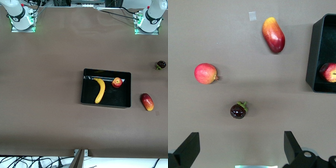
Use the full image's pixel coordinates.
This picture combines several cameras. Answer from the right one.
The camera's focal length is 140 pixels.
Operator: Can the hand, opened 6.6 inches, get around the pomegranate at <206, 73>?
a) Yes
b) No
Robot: a
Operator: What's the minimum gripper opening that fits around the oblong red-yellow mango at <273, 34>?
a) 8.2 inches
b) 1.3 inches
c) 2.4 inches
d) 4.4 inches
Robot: c
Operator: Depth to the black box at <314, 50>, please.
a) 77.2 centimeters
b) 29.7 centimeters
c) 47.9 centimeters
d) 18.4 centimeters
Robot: c
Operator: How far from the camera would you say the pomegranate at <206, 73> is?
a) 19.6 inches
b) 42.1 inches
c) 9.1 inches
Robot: a
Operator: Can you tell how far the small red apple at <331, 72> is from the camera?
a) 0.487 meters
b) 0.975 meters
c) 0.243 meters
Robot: a
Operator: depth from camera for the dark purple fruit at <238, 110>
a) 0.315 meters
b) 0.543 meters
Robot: b
